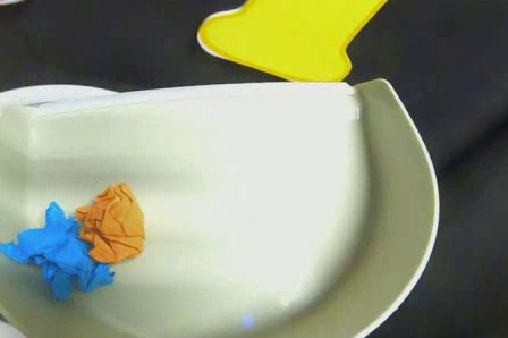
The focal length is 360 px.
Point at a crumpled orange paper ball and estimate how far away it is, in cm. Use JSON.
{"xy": [115, 225], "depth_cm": 15.9}
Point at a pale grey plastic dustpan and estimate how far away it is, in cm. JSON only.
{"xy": [269, 237], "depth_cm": 15.5}
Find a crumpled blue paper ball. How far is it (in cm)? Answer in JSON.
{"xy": [51, 251], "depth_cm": 15.1}
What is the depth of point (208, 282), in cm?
14.9
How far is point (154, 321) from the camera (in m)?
0.14
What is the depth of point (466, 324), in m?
0.43
